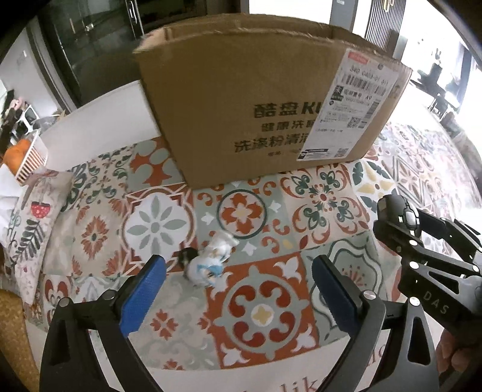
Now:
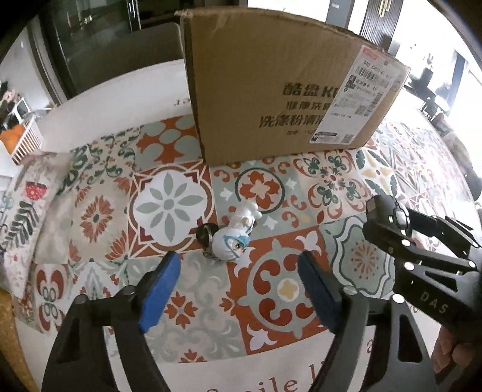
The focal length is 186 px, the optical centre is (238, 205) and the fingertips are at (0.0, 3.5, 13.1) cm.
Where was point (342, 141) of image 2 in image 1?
[335, 155]
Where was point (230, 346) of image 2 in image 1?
[206, 359]
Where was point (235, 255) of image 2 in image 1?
[208, 283]
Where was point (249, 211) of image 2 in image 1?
[223, 241]
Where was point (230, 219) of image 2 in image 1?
[206, 246]
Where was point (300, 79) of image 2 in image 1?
[273, 99]
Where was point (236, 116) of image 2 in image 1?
[207, 144]
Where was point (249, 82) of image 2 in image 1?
[213, 109]
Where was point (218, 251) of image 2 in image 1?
[193, 278]
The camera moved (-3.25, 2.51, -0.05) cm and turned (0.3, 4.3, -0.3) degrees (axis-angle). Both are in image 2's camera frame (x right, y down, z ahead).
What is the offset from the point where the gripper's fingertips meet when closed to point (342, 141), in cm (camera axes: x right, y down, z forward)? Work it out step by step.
In image 1: (335, 155)
Lens distortion: too large to triangulate
Depth ≈ 20.0 cm
Right of the camera ≈ 13.2 cm
Down from the camera ≈ -8.1 cm
From the fingertips = (right, down, depth) - fingertips = (13.2, -8.1, 20.0) - (0.0, 3.5, 13.1) = (13.2, -11.6, 6.9) cm
Would closing now pinch that exact spot? no
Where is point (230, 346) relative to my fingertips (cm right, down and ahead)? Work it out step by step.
In image 1: (206, 359)
Lens distortion: too large to triangulate
Depth ≈ 12.0 cm
Right of the camera ≈ -0.7 cm
Down from the camera ≈ 11.5 cm
From the fingertips = (right, down, depth) - fingertips = (-0.7, 11.5, 12.0) - (0.0, 3.5, 13.1) = (-0.7, 8.0, -1.1) cm
Would closing now pinch that exact spot? no
